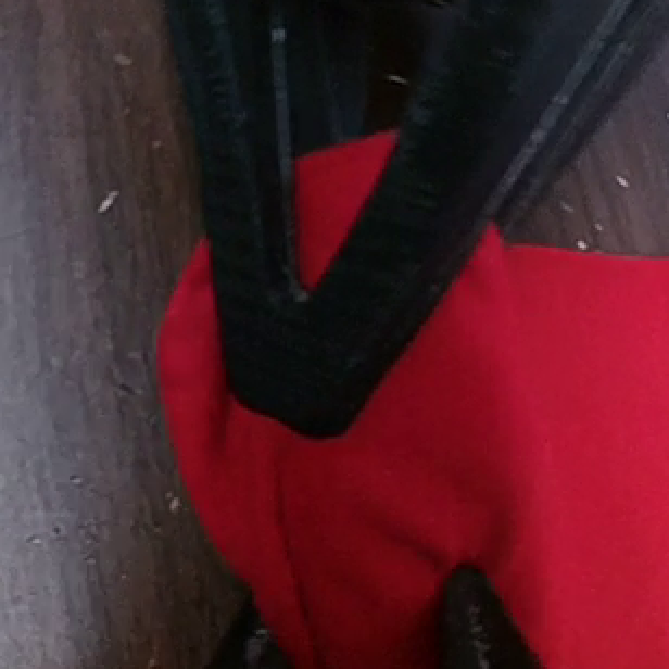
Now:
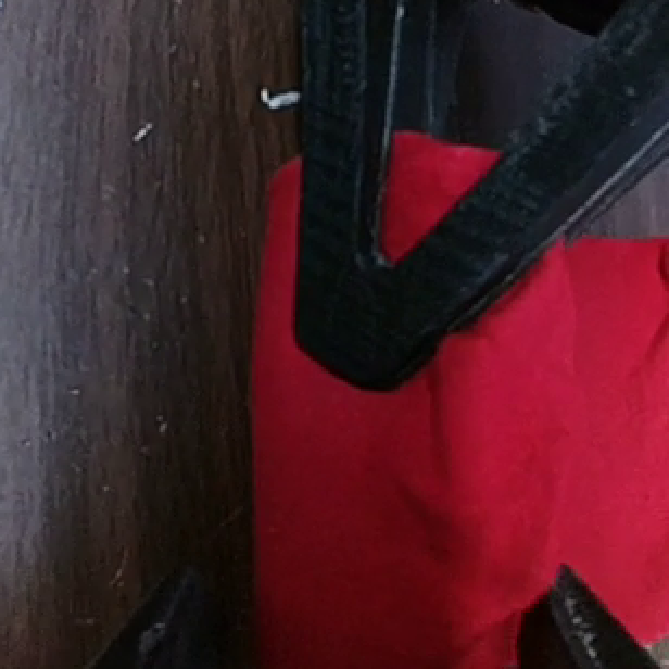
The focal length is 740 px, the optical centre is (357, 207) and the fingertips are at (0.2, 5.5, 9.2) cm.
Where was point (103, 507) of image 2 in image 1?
[123, 596]
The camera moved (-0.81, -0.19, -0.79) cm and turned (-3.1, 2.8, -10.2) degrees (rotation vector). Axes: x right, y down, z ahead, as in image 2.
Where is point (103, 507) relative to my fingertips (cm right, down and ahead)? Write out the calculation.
In image 1: (123, 596)
Lens distortion: too large to triangulate
Estimated depth ~ 9.9 cm
Right of the camera ~ -3.8 cm
Down from the camera ~ 4.4 cm
Offset = (right, down, depth) - fingertips = (-3.8, 4.4, 9.9) - (0.2, 5.5, 9.2) = (-4.0, -1.1, 0.7) cm
Between the fingers? maybe
